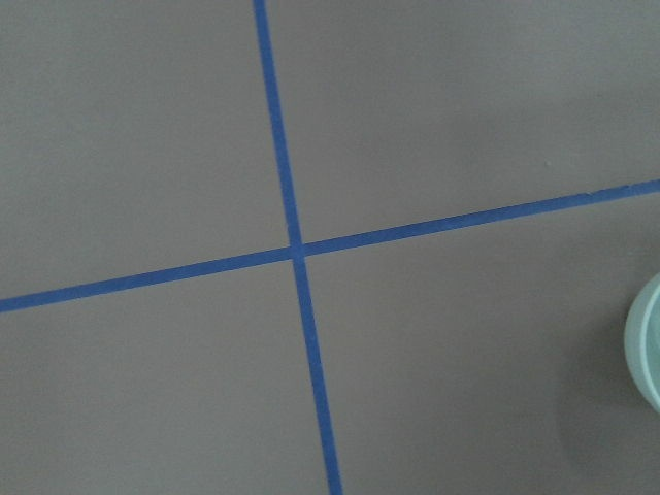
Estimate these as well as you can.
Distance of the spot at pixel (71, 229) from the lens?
37.8 centimetres
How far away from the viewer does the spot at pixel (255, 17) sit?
39.2 centimetres
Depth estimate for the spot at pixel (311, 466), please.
36.3 centimetres
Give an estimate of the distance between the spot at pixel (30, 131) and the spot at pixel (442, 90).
33.4 centimetres
